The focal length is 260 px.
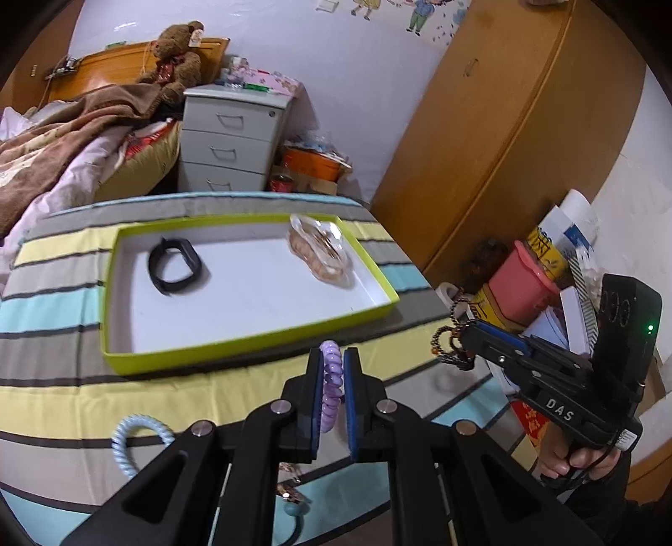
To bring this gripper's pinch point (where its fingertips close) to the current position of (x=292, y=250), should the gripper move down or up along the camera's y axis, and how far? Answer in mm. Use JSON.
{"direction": "up", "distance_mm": 81}

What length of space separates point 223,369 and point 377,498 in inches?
6.36

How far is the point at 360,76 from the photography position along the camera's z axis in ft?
3.241

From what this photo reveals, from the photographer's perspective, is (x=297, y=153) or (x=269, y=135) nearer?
(x=269, y=135)

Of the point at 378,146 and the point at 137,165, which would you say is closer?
the point at 137,165

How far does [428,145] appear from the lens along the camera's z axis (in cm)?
92.6

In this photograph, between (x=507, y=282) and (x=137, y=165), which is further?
(x=507, y=282)

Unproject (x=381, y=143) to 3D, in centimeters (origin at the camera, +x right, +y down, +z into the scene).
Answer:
(27.6, -81.8, 126.4)

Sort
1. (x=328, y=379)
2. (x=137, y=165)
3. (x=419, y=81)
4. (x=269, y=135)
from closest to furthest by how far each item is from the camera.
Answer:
(x=328, y=379) → (x=137, y=165) → (x=269, y=135) → (x=419, y=81)

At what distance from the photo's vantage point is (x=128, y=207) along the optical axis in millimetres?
258

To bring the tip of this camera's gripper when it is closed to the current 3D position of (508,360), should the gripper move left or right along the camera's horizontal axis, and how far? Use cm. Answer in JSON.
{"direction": "right", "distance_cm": 12.1}

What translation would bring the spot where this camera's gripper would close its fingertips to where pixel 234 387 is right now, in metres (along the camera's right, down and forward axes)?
(-0.075, 0.041, 0.050)

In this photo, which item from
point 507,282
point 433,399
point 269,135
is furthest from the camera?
point 269,135

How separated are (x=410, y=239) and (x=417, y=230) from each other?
55 millimetres

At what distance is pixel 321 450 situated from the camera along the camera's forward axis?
0.170m

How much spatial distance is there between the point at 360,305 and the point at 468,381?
0.533 feet

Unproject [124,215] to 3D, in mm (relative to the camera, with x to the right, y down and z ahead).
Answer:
(-271, -96, 247)

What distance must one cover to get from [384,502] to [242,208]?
0.377m

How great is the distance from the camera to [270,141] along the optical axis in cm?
82.8

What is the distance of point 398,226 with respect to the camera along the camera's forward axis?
109.6cm

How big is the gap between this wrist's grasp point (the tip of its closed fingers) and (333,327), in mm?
106

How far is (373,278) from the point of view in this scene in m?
0.299

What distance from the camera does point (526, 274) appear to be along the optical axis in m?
0.653

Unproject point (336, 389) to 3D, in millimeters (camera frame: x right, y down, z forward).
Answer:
(2, 54, 131)

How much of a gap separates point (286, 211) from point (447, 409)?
0.335m

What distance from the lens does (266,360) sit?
206 millimetres

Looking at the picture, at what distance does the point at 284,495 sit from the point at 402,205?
3.792 ft
